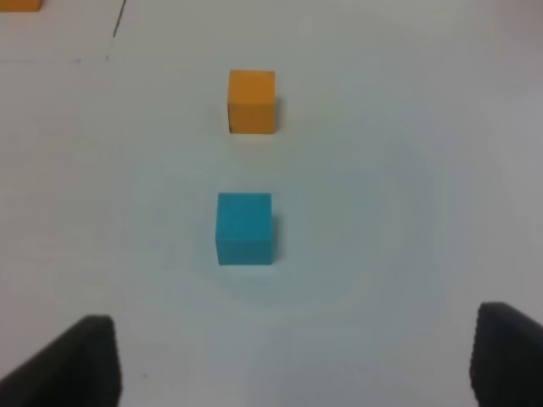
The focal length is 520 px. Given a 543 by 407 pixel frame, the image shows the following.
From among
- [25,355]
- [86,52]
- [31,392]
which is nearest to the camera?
[31,392]

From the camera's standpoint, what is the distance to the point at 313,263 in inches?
16.08

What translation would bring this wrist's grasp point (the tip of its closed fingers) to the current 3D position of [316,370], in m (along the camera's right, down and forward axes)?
(0.028, 0.085, 0.239)

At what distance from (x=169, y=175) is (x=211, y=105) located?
0.095 m

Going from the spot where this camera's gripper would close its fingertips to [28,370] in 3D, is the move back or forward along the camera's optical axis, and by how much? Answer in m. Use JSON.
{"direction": "back", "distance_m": 0.028}

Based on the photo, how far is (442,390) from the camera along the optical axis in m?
0.355

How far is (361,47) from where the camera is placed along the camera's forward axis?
56.9 cm

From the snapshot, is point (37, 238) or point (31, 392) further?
point (37, 238)

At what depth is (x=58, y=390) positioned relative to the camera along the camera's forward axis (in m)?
0.090

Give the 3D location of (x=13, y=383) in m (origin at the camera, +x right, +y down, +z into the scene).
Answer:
(-0.044, 0.030, 0.088)

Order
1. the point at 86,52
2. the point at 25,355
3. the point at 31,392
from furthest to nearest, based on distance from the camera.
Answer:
the point at 86,52 > the point at 25,355 > the point at 31,392

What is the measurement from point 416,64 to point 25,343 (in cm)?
45.1

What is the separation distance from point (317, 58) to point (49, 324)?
36.7 cm

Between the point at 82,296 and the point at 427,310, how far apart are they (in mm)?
256

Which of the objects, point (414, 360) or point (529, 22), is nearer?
point (414, 360)

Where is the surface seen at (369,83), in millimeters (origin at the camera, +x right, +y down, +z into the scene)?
(99, -125, 534)

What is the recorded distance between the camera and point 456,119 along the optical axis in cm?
50.8

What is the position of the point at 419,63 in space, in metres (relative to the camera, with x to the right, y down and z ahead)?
(0.156, -0.151, 0.556)

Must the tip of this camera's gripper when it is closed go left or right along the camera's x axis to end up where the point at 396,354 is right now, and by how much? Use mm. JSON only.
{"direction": "right", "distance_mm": 85}

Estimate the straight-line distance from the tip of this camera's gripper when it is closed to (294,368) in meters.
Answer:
0.254

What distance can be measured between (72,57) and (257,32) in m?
0.198

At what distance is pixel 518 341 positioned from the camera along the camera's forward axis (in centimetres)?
9.9

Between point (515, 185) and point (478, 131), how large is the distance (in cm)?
6.8

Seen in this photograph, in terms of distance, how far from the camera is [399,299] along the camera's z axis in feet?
1.290

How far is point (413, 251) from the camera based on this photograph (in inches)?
16.49

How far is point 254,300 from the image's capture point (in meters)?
0.388

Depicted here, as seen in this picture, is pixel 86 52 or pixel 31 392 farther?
pixel 86 52
